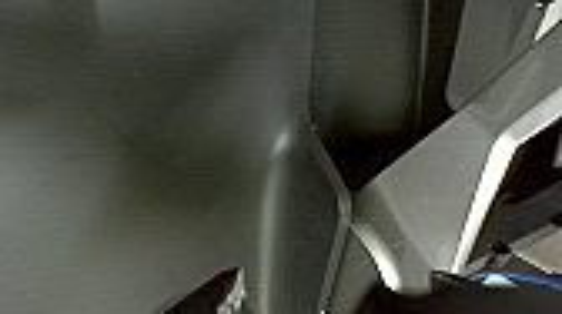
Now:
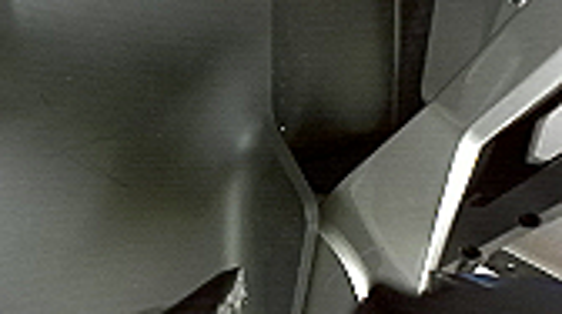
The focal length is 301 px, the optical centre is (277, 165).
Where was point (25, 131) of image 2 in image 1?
[97, 121]
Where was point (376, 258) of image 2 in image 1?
[405, 252]
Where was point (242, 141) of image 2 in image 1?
[280, 137]
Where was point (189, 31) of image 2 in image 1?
[239, 33]
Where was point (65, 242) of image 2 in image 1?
[123, 223]
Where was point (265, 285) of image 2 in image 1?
[295, 275]
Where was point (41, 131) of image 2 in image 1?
[110, 122]
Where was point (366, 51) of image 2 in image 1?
[394, 54]
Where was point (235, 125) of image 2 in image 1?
[275, 121]
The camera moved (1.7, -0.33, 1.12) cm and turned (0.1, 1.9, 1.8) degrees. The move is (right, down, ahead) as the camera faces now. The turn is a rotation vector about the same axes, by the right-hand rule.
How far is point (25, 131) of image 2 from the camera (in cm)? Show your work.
Same point in image 1: (97, 121)
Lens distortion: small
Without the rotation = (97, 121) rotated by (-0.1, -1.9, -1.8) degrees = (82, 127)
Shift in x = 82 - 25 = 57 px
Pixels from centre = 82 - 277 = -195 px
Depth = (focal length × move right - pixels from centre × move ahead) / shift = (301 × 1.7 - (-195) × 1.12) / 57 = (511.7 - (-218.4)) / 57 = 730.1 / 57 = 12.8 cm
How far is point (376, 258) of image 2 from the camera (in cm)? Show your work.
Same point in image 1: (405, 252)
Lens distortion: small
Without the rotation = (405, 252) rotated by (-0.1, -1.9, -1.8) degrees = (396, 248)
Shift in x = 396 - 376 = 20 px
Pixels from centre = 396 - 277 = 119 px
Depth = (focal length × move right - pixels from centre × move ahead) / shift = (301 × 1.7 - 119 × 1.12) / 20 = (511.7 - 133.28) / 20 = 378.42 / 20 = 18.9 cm
